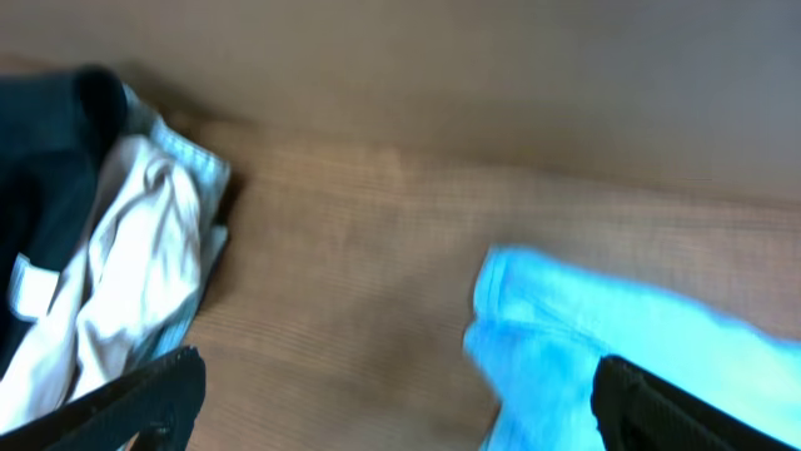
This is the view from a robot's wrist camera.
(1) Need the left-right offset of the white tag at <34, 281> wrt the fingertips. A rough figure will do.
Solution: Roughly 20 centimetres left.
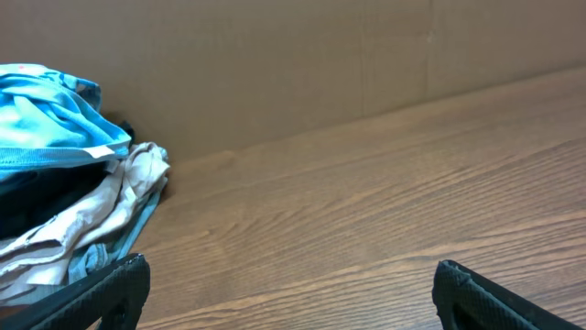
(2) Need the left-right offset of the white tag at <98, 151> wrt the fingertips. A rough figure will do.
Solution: Roughly 24 centimetres left.
